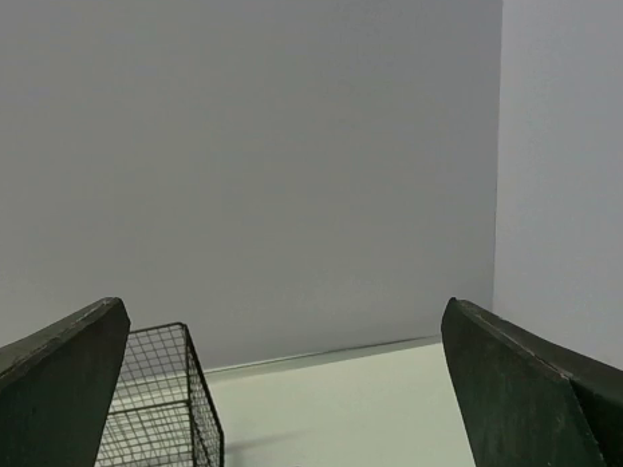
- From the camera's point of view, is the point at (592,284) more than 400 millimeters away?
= Yes
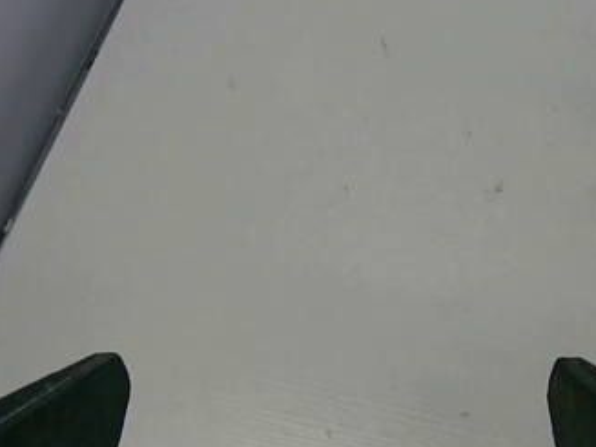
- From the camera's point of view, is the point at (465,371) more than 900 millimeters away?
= No
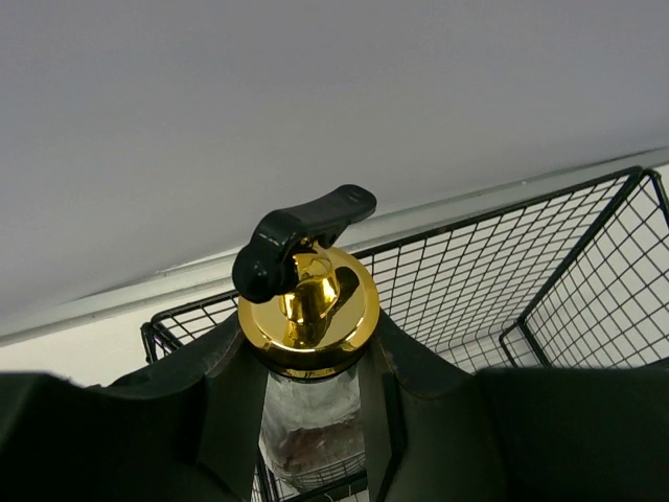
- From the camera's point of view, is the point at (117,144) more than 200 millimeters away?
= Yes
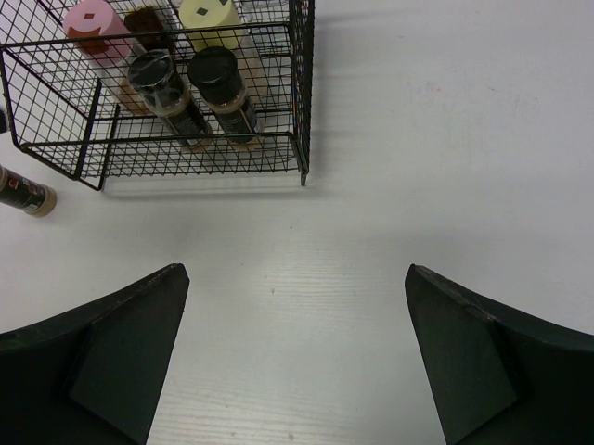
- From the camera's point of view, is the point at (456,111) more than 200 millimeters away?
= Yes
